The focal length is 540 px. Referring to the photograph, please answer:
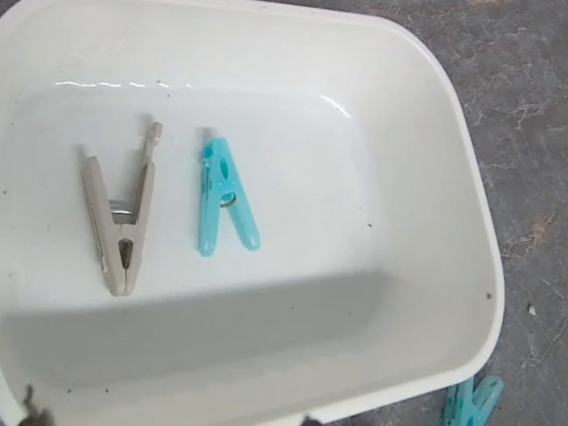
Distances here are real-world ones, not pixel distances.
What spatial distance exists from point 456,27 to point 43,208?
33.8 centimetres

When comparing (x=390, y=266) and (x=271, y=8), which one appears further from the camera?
(x=390, y=266)

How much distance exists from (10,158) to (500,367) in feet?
1.033

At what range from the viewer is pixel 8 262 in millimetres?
213

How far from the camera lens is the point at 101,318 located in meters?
0.236

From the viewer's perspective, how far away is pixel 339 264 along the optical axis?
1.052 feet

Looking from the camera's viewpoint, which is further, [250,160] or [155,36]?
[250,160]

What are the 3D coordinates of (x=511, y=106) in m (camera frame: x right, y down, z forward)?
(0.166, -0.079, 0.453)

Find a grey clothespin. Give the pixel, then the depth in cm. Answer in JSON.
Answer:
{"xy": [123, 221], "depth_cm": 24.0}

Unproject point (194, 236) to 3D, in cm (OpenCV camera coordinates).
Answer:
(-4.6, 1.0, 26.9)

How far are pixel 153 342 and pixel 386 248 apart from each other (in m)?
0.150

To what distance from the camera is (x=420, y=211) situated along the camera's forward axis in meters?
0.322

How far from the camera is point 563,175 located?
0.473 metres

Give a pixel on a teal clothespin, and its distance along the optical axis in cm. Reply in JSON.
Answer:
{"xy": [225, 200], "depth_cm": 27.6}

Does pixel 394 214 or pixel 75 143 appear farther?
pixel 394 214

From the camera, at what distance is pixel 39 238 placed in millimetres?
223

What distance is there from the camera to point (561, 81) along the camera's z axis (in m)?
0.502

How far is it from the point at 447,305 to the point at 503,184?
153 millimetres

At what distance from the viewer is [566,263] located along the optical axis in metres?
0.450
